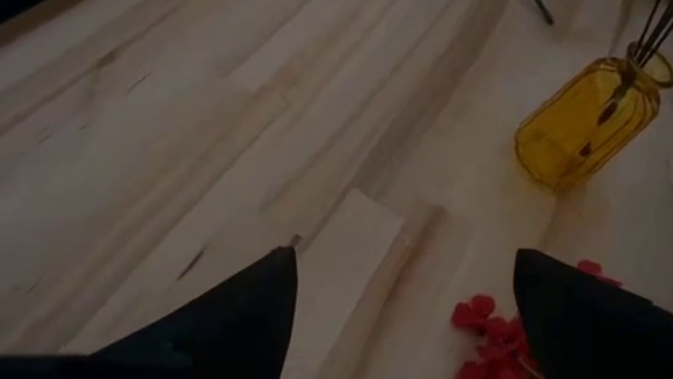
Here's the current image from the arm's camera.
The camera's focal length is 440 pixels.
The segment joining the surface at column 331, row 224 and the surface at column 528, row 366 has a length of 14.3 cm.
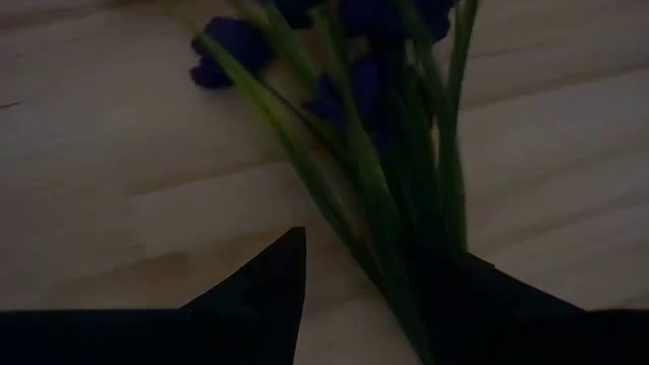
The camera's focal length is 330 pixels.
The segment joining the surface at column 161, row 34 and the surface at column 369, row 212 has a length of 9.8 cm.
